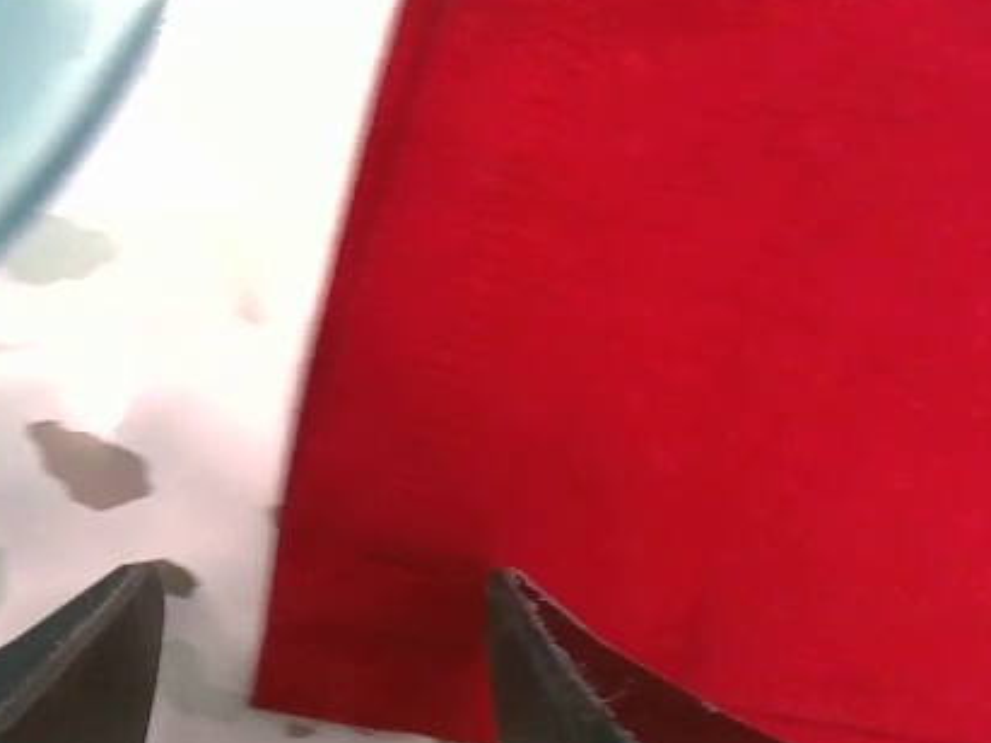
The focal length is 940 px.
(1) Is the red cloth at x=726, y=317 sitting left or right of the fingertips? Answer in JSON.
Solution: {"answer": "right"}
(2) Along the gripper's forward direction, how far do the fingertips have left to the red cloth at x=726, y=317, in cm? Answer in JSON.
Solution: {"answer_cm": 3.7}
